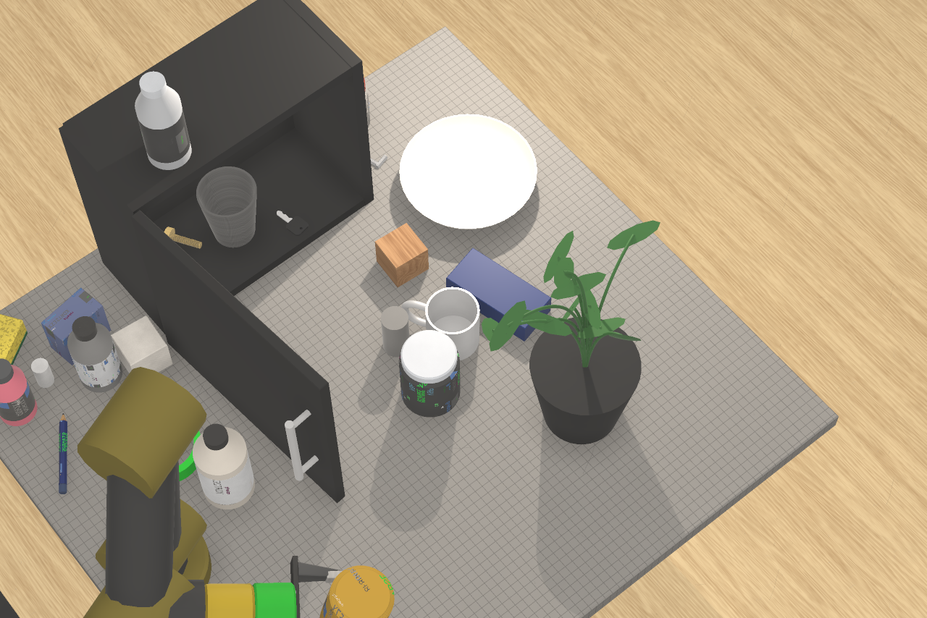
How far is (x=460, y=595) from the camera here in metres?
2.368

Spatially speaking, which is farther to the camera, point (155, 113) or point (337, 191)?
point (337, 191)

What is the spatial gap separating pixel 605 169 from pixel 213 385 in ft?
4.648

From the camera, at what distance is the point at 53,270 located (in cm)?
362.3

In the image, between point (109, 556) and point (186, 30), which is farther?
point (186, 30)

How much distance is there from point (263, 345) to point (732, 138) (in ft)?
5.839

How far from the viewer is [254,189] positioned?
2538 millimetres

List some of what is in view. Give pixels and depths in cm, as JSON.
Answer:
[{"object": "bottle", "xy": [224, 467], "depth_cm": 233.2}, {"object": "cup", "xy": [229, 205], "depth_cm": 261.0}]

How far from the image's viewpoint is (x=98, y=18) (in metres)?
3.923

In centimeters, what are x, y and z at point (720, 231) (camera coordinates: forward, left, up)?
(365.9, -49.5, 15.0)

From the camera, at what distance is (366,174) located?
2.592m

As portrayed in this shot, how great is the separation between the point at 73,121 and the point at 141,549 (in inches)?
23.94

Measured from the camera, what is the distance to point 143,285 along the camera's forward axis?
2476 mm

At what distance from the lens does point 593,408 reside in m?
2.354

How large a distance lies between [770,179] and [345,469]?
154.2 centimetres

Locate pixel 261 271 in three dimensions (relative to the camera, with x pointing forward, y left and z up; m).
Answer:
(2.586, 0.276, 0.051)

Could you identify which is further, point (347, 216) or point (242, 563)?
point (347, 216)

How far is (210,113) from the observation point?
234.3 centimetres
